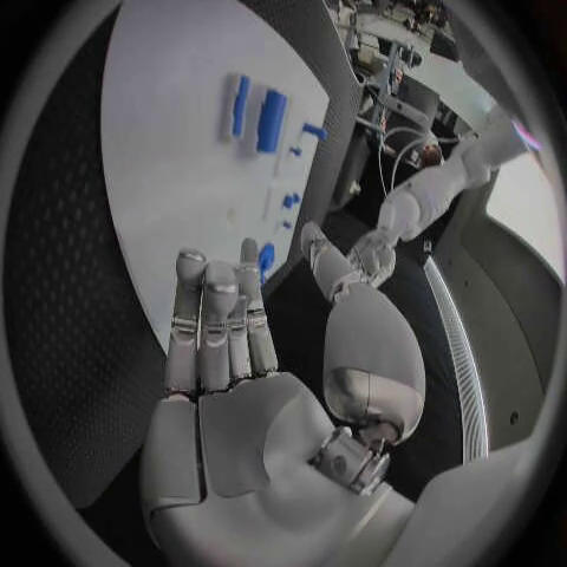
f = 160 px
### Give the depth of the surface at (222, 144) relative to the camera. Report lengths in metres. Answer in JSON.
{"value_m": 0.132}

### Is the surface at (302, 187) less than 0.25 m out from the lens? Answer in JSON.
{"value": false}

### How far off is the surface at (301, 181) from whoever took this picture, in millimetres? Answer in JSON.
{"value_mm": 326}

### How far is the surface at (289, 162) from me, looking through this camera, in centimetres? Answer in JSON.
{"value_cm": 24.9}

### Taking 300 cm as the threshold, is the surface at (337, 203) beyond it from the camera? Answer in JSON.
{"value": false}

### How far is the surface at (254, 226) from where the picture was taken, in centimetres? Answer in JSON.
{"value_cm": 25.7}

